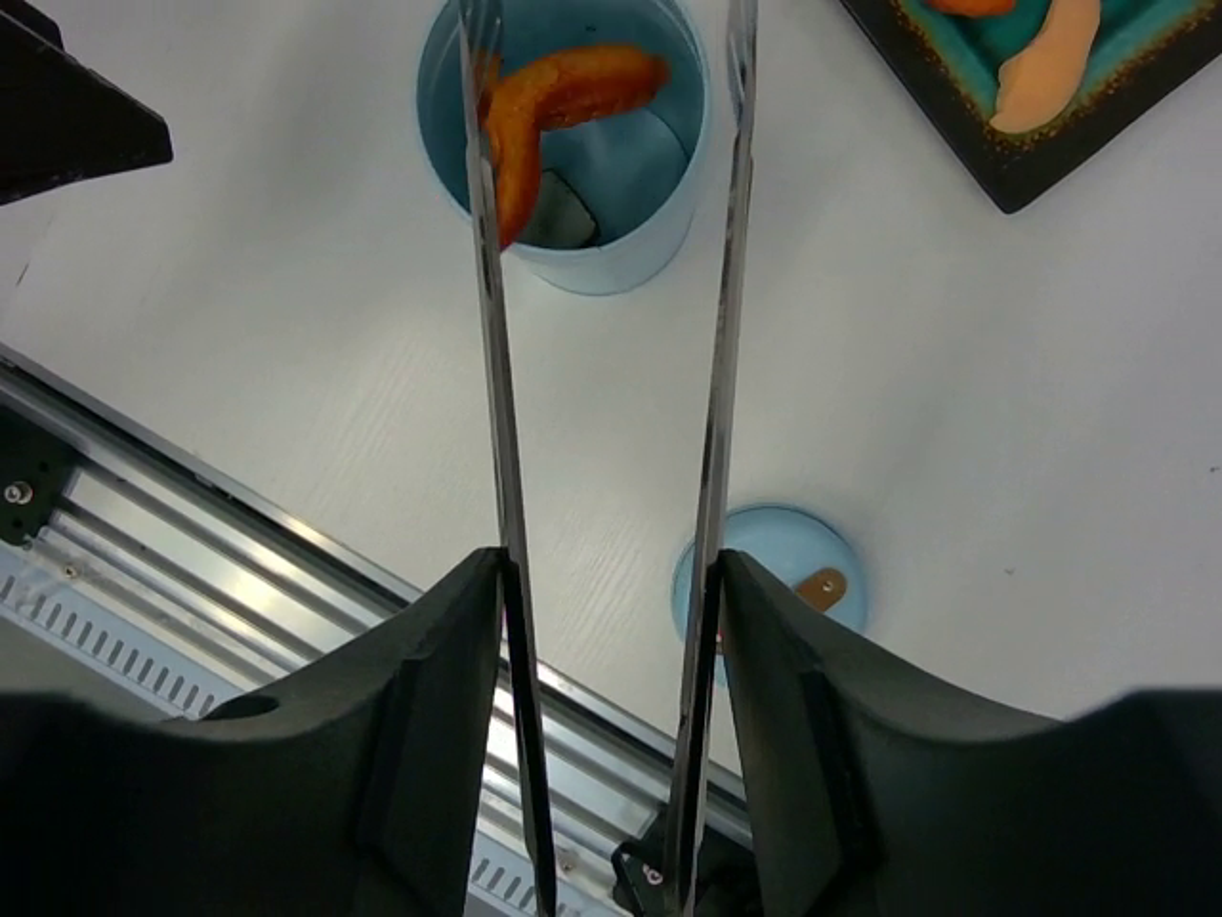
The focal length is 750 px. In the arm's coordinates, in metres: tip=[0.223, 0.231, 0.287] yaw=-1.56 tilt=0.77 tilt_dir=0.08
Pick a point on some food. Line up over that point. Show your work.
Food: at (1041, 77)
Where the gripper would land: (651, 452)
Offset right in the image ≈ 0.196 m
Offset up in the image ≈ 0.188 m
Image right, in the arm's axes = (cos(yaw), sin(yaw)) = (cos(-1.56), sin(-1.56)) = (0.011, -1.000)
Image up, in the arm's axes = (-sin(yaw), cos(yaw)) = (1.000, 0.011)
Move = offset right * image right + offset up * image up = 0.196 * (0.011, -1.000) + 0.188 * (1.000, 0.011) = (0.190, -0.194) m
New position = tip + move = (0.223, 0.231) + (0.190, -0.194) = (0.413, 0.037) m
Length of the move = sqrt(0.190^2 + (-0.194)^2) = 0.272 m
Lined up before the move (within 0.02 m)? 0.272 >= 0.02, so no
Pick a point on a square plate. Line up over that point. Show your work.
Square plate: at (1152, 42)
Where the gripper would land: (651, 452)
Offset right in the image ≈ 0.251 m
Offset up in the image ≈ 0.204 m
Image right, in the arm's axes = (cos(yaw), sin(yaw)) = (cos(-1.56), sin(-1.56)) = (0.011, -1.000)
Image up, in the arm's axes = (-sin(yaw), cos(yaw)) = (1.000, 0.011)
Move = offset right * image right + offset up * image up = 0.251 * (0.011, -1.000) + 0.204 * (1.000, 0.011) = (0.207, -0.249) m
New position = tip + move = (0.223, 0.231) + (0.207, -0.249) = (0.430, -0.018) m
Length of the move = sqrt(0.207^2 + (-0.249)^2) = 0.324 m
Lined up before the move (within 0.02 m)? 0.324 >= 0.02, so no
